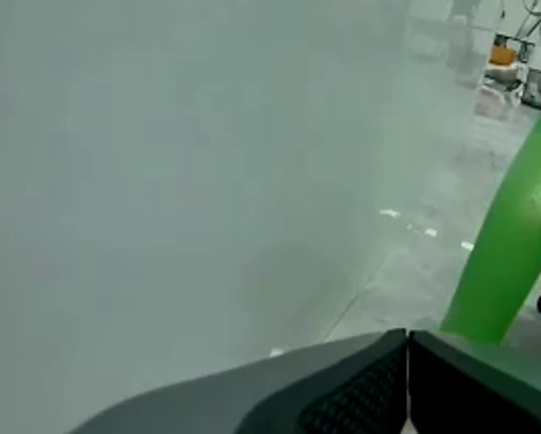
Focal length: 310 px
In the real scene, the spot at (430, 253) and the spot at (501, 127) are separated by 91.7 centimetres, point to point.
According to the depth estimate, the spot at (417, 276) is 31.0 centimetres from the camera.
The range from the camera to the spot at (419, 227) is 38.1 centimetres.
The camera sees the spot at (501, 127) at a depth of 87.6 centimetres.
